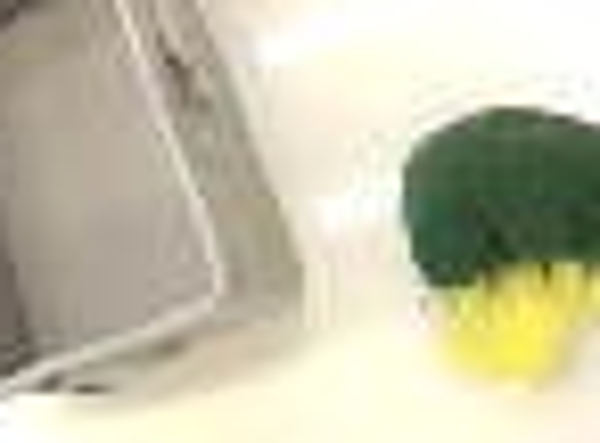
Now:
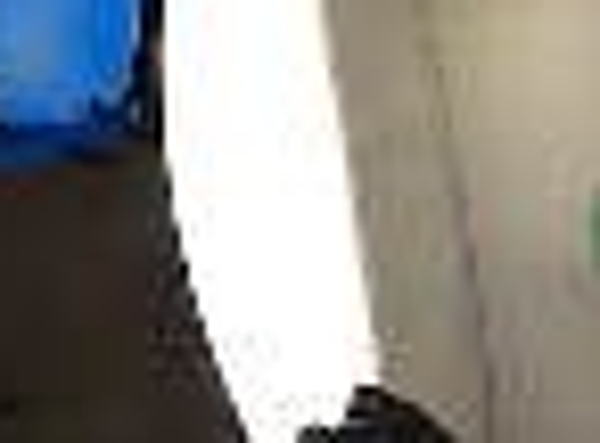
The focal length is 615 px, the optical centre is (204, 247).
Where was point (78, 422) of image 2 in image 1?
out of view
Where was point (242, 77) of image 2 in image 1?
out of view
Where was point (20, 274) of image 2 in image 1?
out of view
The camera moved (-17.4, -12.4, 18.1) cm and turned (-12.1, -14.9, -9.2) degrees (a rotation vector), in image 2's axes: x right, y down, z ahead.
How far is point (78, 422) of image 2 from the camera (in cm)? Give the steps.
Match in image 1: out of view, so can't triangulate
Depth by eye ≈ 174.0 cm
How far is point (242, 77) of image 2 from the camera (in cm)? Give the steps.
Match in image 1: out of view, so can't triangulate
Depth by eye ≈ 42.9 cm
